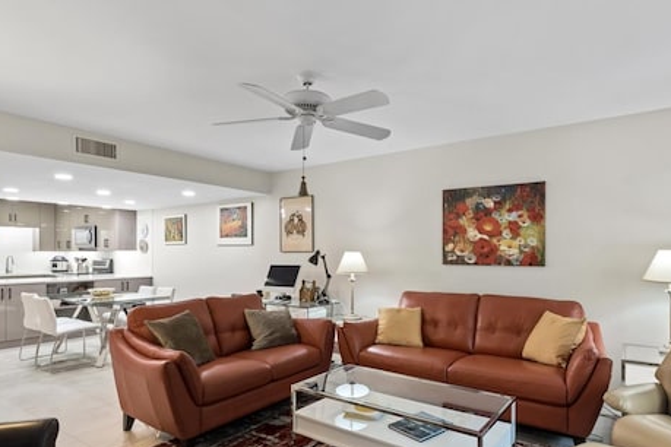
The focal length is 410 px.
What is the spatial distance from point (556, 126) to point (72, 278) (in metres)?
7.23

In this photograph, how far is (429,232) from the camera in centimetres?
460

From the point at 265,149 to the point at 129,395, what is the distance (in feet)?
9.44

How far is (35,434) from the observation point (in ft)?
5.17

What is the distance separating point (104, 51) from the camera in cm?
258

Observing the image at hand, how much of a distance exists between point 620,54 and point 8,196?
7361 mm

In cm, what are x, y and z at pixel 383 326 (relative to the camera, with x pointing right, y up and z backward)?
(46, -98, -378)

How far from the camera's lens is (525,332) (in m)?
3.31

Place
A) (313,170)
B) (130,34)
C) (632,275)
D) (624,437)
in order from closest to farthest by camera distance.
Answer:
(624,437), (130,34), (632,275), (313,170)

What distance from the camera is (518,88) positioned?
2.99m

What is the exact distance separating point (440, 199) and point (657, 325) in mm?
2290

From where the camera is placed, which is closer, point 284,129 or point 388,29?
point 388,29

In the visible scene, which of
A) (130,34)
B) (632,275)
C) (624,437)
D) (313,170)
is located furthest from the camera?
(313,170)

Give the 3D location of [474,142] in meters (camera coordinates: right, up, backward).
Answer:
(1.48, 0.85, -4.34)

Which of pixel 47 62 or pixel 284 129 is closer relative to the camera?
pixel 47 62

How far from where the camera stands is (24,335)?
230 inches

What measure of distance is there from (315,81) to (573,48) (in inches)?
63.3

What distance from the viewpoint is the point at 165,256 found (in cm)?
752

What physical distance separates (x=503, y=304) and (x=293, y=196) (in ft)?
10.9

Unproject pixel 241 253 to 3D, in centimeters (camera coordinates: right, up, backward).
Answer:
(-142, -49, -646)

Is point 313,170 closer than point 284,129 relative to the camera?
No

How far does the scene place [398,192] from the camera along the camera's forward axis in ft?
16.0

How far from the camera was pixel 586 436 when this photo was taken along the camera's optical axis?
251 cm
